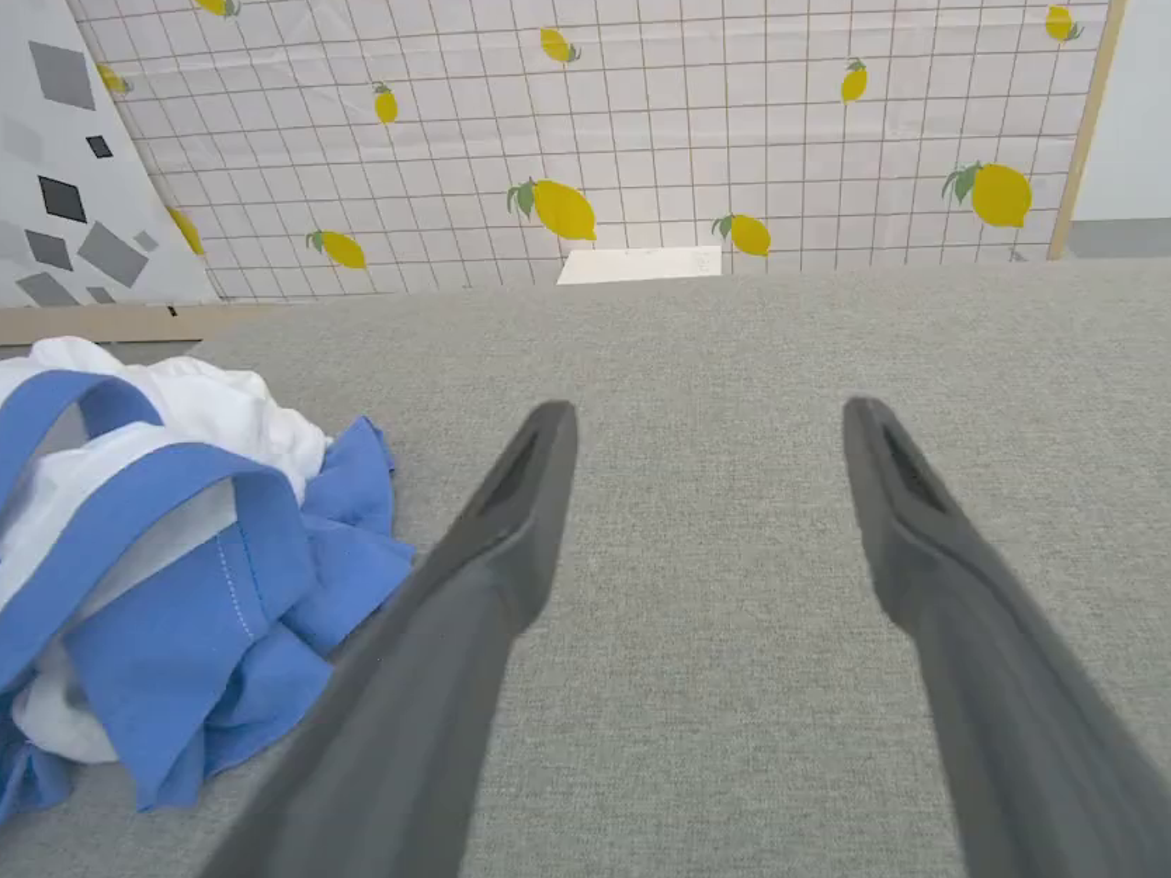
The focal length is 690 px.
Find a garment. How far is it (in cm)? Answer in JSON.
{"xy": [3, 554], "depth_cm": 18.5}
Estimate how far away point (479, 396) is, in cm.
35.7
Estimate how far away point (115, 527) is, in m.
0.183
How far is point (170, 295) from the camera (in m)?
1.046
